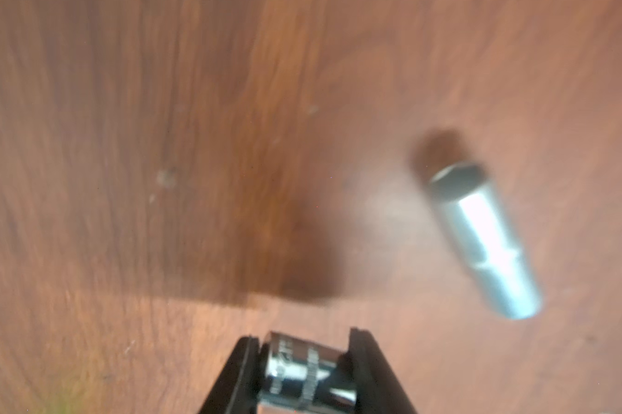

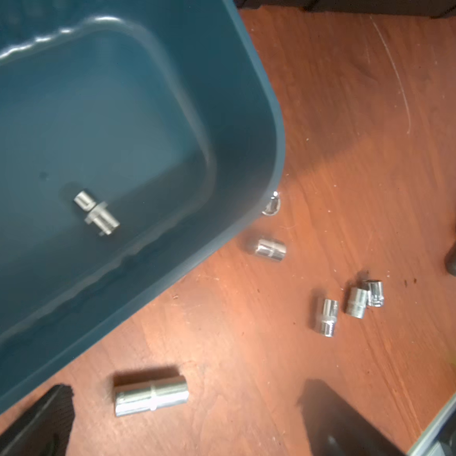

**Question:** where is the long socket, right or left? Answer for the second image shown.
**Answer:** Left

